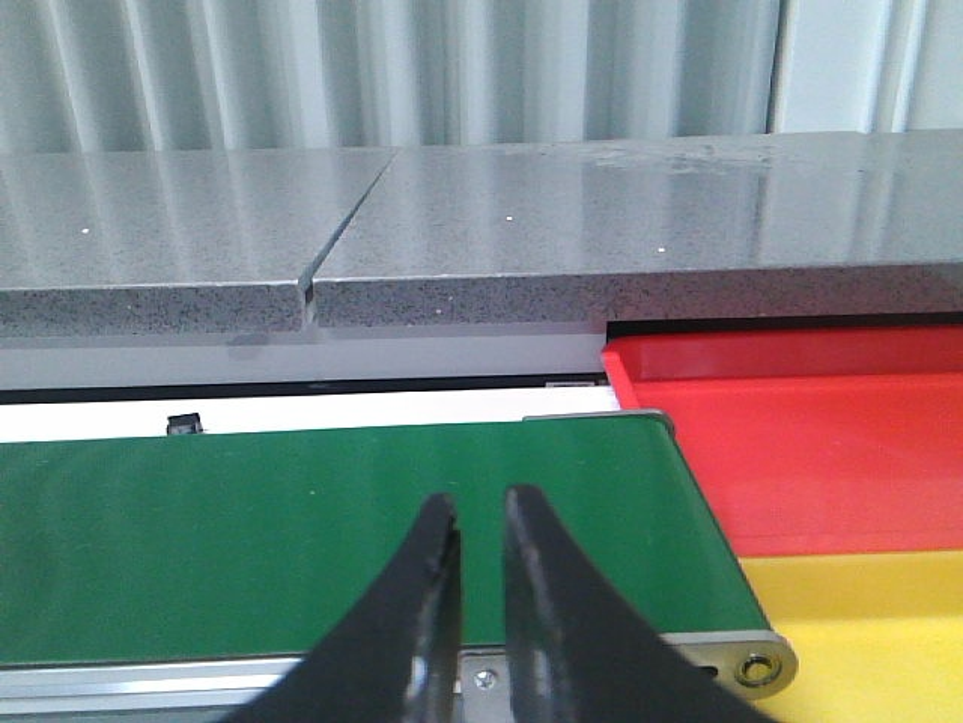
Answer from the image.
Q: Give me the in-plane correction for aiming the gripper at the yellow tray at <870, 624>. Reply in plain English.
A: 17.4 centimeters right and 16.3 centimeters down in the end effector's frame.
Q: Estimate the straight-line distance from the gripper tips to the red tray at <820, 437>. Tell me briefly.
A: My estimate: 41.8 centimeters.
Q: What distance along the pointing axis separates the jaws from the yellow tray at <870, 624>? Tell me briefly.
A: It's 16.7 centimeters.
